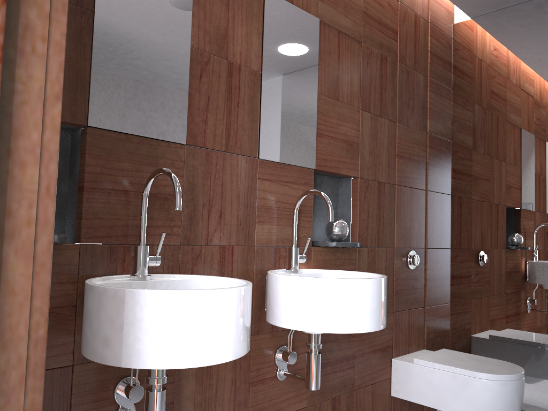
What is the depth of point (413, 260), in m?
2.450
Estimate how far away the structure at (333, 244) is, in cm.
204.0
